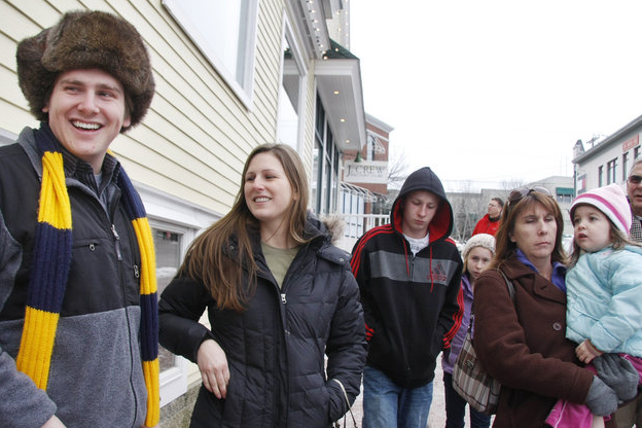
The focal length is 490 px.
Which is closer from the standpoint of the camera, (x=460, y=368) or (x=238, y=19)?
(x=460, y=368)

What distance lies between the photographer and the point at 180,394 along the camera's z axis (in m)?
4.16

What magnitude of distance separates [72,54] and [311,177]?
9972 millimetres

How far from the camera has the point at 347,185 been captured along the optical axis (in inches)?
712

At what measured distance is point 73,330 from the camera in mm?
1316

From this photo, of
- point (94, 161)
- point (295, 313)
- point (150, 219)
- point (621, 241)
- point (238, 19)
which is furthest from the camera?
point (238, 19)

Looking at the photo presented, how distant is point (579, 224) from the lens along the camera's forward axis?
252cm

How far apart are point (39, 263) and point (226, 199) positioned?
4.35 metres

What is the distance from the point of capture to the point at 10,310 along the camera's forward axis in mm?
1236

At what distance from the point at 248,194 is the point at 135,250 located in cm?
69

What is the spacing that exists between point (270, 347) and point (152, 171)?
2.18m

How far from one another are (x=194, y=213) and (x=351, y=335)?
278 cm

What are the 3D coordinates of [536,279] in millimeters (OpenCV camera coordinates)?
(1015, 310, 2347)

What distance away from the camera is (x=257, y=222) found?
7.52ft

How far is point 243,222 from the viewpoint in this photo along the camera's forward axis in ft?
7.35

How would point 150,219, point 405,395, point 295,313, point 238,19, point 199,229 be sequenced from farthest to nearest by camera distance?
point 238,19
point 199,229
point 150,219
point 405,395
point 295,313

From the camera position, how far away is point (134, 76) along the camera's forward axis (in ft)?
5.32

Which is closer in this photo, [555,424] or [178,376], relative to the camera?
[555,424]

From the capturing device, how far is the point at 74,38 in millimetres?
1469

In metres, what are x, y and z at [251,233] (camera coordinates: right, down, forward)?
(-0.31, 0.09, 2.19)

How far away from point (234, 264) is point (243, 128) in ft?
13.2

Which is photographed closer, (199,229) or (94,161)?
(94,161)

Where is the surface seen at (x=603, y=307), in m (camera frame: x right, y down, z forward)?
(1.26, 0.42, 2.23)
